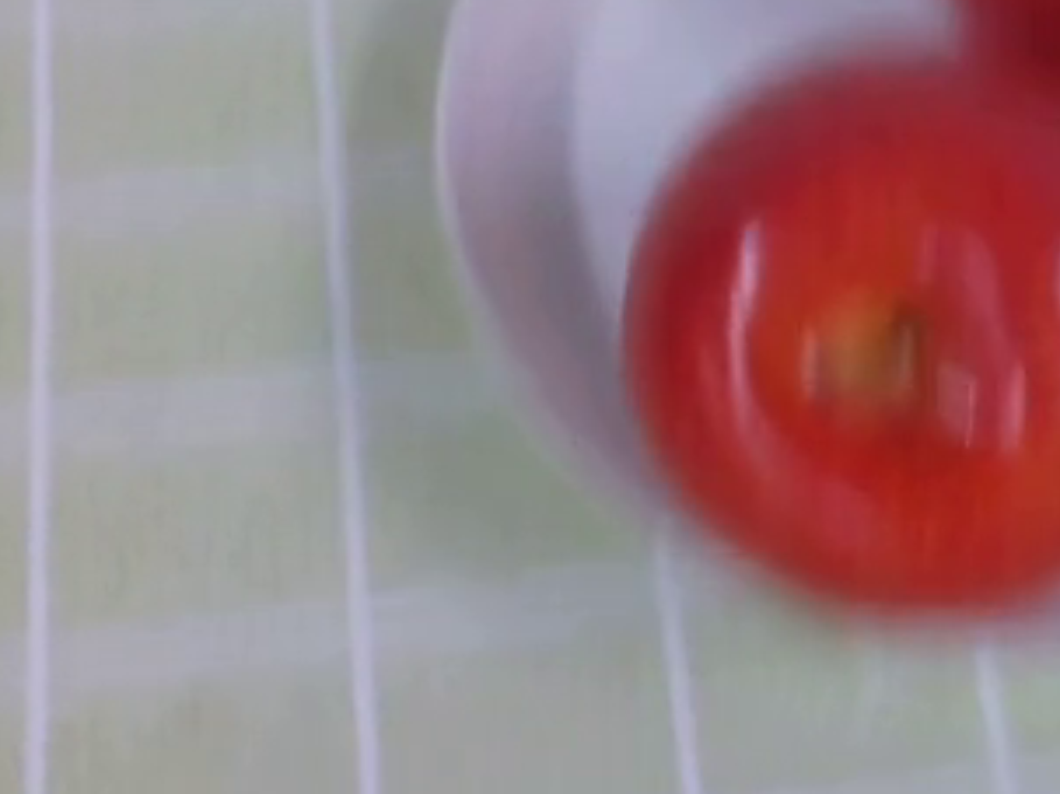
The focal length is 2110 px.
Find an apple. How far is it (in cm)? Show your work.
Location: (907, 292)
Opposite edges: (868, 607), (946, 56)
Span in the image = √((946 - 868)² + (607 - 56)²) = 556 px
Physical span ≈ 7.8 cm
Distance = focal length · physical span / span in the image = 2110 · 7.8 / 556 = 29.6 cm
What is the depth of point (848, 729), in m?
0.331
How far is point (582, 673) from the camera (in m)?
0.333
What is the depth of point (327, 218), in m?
0.370
